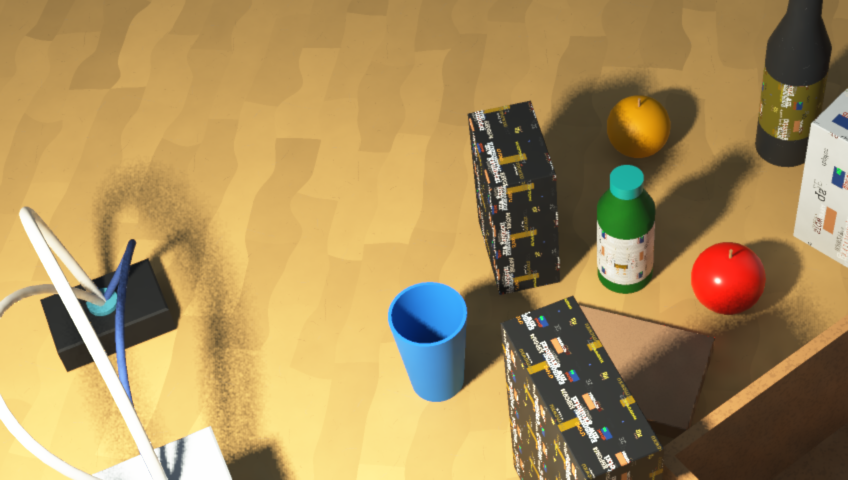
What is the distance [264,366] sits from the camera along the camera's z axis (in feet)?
4.542

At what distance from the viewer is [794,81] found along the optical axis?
4.539ft

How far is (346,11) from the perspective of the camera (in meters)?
1.684

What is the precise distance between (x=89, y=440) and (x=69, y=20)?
58.6 centimetres

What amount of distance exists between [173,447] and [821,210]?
0.630 m

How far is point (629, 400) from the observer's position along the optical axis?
106.7 centimetres

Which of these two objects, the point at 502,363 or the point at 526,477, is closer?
the point at 526,477

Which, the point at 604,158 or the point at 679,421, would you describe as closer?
the point at 679,421

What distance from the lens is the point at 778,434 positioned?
1.198m

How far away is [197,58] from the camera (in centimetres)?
165.9

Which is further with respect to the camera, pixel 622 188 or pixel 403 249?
pixel 403 249

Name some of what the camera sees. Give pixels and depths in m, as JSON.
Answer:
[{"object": "box", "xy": [515, 196], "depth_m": 1.303}, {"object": "bottle", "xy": [625, 232], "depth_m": 1.326}]

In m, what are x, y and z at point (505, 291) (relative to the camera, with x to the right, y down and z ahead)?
(0.078, 0.049, 1.407)

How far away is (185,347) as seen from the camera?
4.616 feet

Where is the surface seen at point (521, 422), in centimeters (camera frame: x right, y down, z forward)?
(7.9, 14.7, 118.4)

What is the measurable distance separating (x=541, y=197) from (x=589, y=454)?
0.329 meters

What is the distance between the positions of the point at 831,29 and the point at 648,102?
26.5 centimetres

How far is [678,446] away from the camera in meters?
1.096
